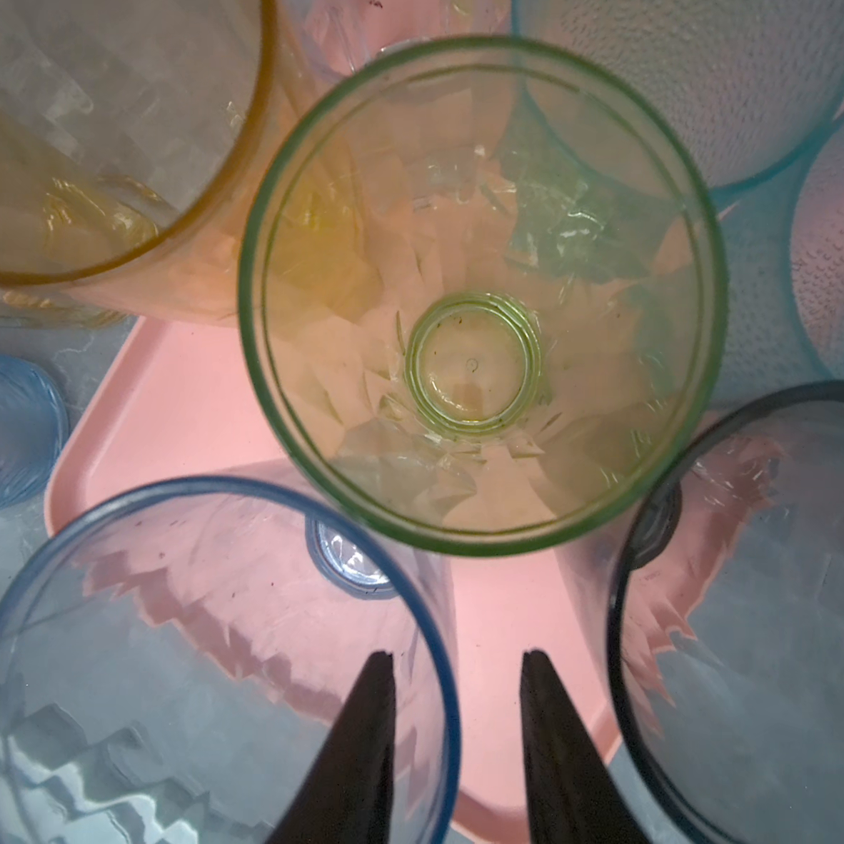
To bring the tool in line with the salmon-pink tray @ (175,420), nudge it left.
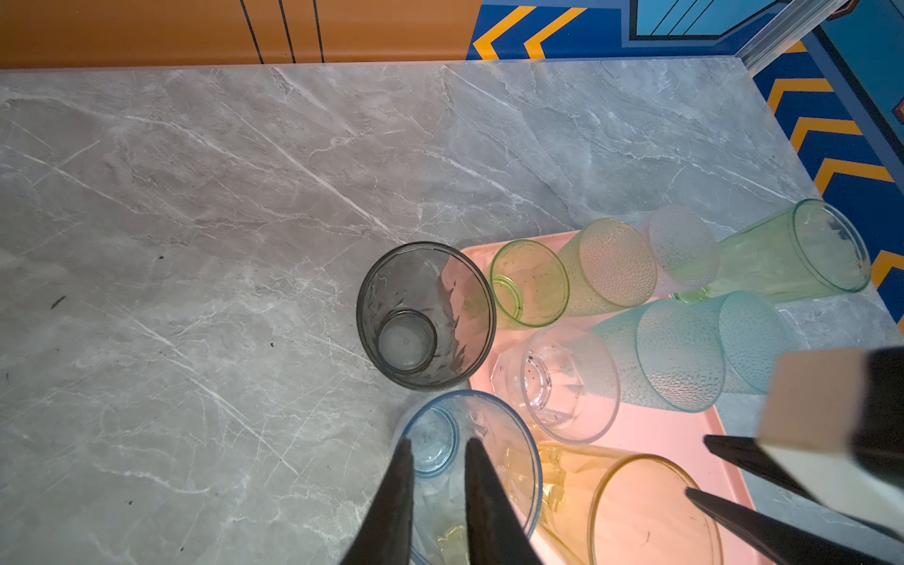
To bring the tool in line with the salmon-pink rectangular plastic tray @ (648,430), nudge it right.
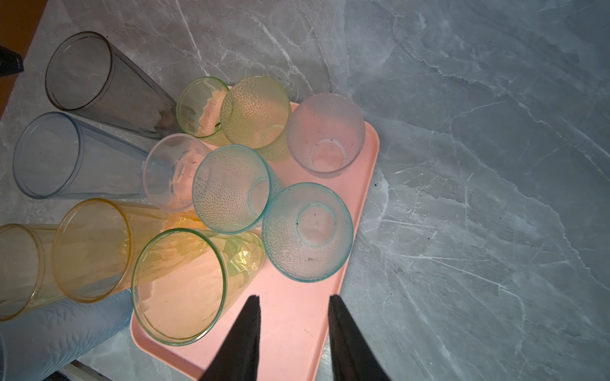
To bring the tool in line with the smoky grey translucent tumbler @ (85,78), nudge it left.
